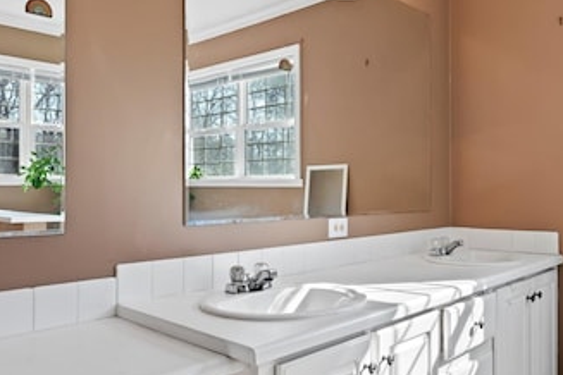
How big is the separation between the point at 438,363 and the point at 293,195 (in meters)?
0.83

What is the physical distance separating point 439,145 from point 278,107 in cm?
133

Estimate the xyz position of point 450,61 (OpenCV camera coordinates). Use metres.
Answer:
(0.99, -0.74, 3.18)

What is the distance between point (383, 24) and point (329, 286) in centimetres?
145

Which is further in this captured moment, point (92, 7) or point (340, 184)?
point (340, 184)

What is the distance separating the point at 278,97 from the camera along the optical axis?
213 centimetres

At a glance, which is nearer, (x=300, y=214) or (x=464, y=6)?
(x=300, y=214)

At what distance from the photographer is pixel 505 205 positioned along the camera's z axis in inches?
117

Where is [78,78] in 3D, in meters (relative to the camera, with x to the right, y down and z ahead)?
(-0.57, -0.31, 1.57)

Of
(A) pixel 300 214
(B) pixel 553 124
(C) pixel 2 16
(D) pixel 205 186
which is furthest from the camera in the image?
(B) pixel 553 124

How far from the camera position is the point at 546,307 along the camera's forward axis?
262 centimetres

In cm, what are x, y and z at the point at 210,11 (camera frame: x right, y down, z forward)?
(-24, -61, 189)

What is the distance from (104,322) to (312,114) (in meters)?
1.17

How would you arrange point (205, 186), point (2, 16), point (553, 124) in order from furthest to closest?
1. point (553, 124)
2. point (205, 186)
3. point (2, 16)

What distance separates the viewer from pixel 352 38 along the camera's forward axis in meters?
2.50

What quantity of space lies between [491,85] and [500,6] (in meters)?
0.44

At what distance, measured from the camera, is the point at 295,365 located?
1294mm

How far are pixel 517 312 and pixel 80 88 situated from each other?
1925 mm

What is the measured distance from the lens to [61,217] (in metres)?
1.54

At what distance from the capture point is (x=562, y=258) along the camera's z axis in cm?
272

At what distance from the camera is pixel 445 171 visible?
124 inches

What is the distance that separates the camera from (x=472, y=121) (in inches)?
122

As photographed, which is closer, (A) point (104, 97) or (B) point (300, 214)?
(A) point (104, 97)
